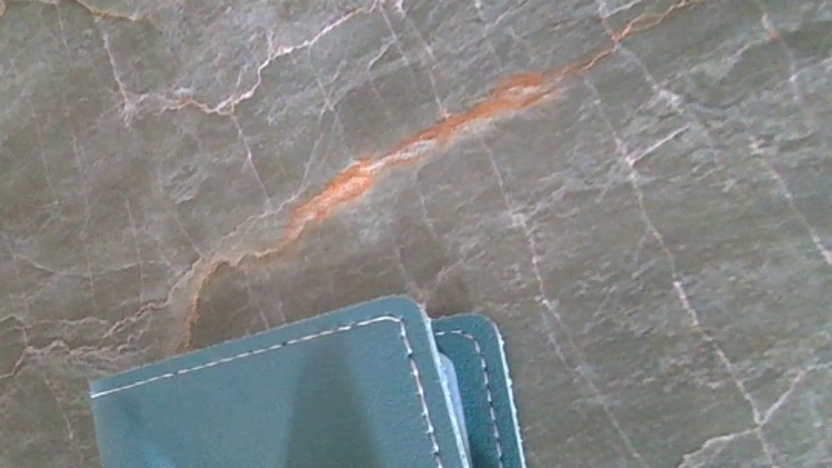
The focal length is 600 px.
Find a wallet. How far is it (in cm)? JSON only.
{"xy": [372, 408], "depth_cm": 9.3}
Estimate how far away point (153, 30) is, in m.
0.130
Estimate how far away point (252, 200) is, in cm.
12.0
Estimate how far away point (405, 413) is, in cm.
9.2
